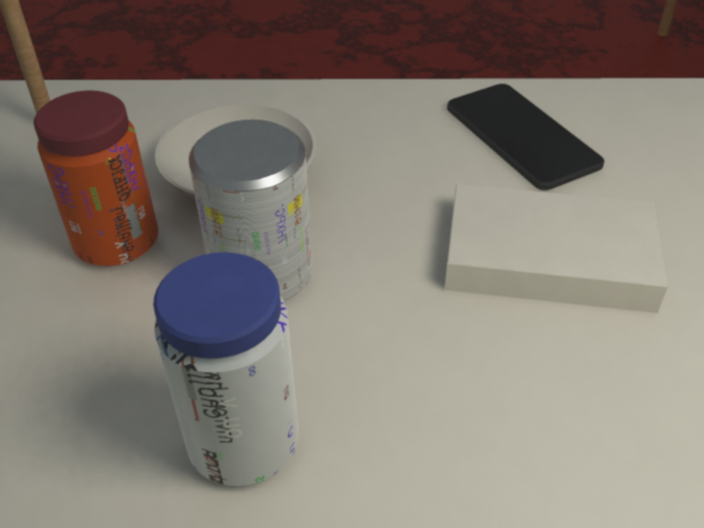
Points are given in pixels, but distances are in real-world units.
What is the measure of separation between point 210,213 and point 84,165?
0.091 m

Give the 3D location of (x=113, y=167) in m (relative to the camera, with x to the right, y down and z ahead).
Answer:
(-0.158, -0.064, 0.524)

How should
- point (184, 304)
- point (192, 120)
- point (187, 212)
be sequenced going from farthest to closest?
point (192, 120) > point (187, 212) > point (184, 304)

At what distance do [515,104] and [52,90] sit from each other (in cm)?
43.7

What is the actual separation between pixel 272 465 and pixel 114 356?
5.73 inches

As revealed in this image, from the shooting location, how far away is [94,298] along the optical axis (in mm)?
560

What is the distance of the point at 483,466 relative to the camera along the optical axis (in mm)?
461

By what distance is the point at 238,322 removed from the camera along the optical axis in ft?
1.216

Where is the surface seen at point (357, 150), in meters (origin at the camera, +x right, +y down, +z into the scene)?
(0.005, -0.098, 0.684)

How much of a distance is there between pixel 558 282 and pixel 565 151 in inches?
6.70

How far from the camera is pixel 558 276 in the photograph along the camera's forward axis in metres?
0.536

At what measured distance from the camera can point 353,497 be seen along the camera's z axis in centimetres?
44.7

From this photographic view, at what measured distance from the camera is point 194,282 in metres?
0.389

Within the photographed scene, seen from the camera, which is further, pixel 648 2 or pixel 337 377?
pixel 648 2

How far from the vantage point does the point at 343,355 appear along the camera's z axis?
521mm

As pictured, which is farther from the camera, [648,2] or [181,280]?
[648,2]

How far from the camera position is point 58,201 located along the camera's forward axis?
0.546m
